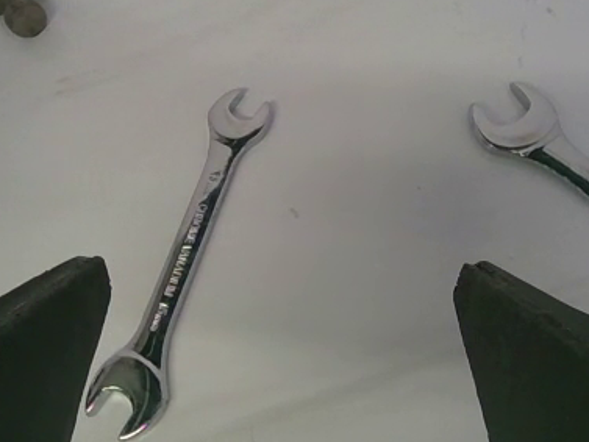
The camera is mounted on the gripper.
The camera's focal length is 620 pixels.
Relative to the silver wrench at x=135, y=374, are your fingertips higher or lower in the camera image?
The fingertips are higher in the camera image.
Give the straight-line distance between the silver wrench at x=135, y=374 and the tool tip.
The silver wrench at x=135, y=374 is 12.1cm away.
